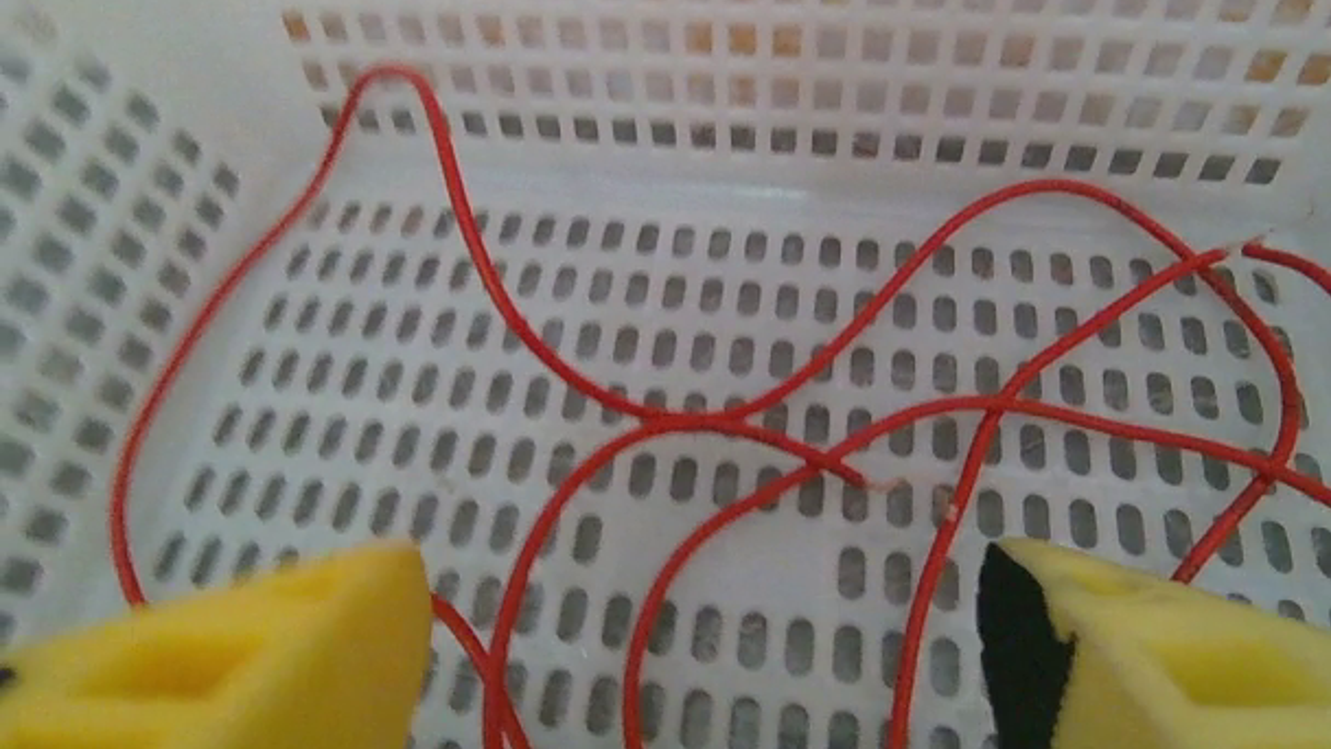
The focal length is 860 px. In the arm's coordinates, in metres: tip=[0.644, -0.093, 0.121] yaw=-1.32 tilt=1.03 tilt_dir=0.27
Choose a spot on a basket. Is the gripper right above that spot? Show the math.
Basket: at (741, 5)
Where the gripper would land: (720, 695)
Offset right in the picture ≈ 0.008 m
Offset up in the picture ≈ 0.139 m
Picture right, in the arm's axes = (cos(yaw), sin(yaw)) = (cos(-1.32), sin(-1.32)) = (0.248, -0.969)
Picture up, in the arm's axes = (-sin(yaw), cos(yaw)) = (0.969, 0.248)
Move = offset right × picture right + offset up × picture up = 0.008 × (0.248, -0.969) + 0.139 × (0.969, 0.248) = (0.137, 0.027) m
New position = tip + move = (0.644, -0.093) + (0.137, 0.027) = (0.781, -0.066) m
Length of the move = √(0.137² + 0.027²) = 0.140 m
Lined up (within 0.02 m)? 0.140 ≥ 0.02, so no
